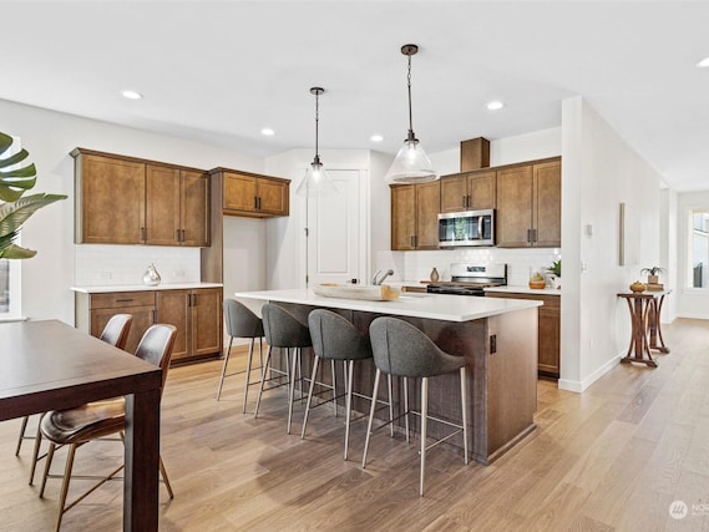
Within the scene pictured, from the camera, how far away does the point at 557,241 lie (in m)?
4.45

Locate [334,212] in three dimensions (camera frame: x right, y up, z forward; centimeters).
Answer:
(-27, 73, 571)

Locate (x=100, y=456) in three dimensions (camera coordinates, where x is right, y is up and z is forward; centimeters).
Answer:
(-157, -118, 261)

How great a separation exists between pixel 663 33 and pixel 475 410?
2802mm

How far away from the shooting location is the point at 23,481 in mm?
2329

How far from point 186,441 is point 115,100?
327 cm

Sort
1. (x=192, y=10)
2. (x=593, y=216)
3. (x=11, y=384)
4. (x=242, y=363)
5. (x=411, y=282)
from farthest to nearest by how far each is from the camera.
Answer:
(x=411, y=282) > (x=242, y=363) > (x=593, y=216) > (x=192, y=10) > (x=11, y=384)

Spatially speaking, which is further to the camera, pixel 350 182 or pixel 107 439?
pixel 350 182

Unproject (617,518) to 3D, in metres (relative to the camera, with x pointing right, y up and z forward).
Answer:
(1.23, -1.19, 1.94)

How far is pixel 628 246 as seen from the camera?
17.0ft

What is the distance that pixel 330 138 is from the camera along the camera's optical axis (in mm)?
5319

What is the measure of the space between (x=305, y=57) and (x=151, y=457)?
288cm

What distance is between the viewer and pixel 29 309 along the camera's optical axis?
4.20 metres

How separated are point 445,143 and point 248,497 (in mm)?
4776

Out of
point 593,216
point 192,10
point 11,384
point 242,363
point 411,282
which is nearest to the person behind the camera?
point 11,384

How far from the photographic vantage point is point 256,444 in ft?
9.16

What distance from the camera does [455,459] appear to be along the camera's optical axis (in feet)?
8.37

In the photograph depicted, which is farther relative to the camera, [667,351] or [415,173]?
[667,351]

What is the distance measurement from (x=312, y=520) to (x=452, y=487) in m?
0.77

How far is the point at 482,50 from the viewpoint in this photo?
304cm

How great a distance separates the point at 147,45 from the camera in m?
3.05

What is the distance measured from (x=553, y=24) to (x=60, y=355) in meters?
3.30
